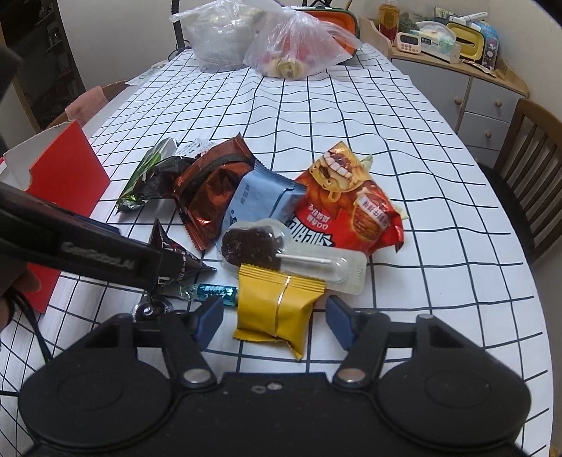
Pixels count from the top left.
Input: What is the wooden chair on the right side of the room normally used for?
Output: Sitting on
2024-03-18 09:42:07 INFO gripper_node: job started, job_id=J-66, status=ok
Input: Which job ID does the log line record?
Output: J-66
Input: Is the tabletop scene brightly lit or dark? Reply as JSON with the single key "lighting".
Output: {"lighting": "bright"}
Input: What's the distance to the pale blue packet located at (x=262, y=199) from the camera position in centimeters? Roughly is fine.
Output: Looking through the camera, the pale blue packet located at (x=262, y=199) is about 19 centimeters away.
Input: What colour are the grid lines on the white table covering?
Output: The grid lines are black.
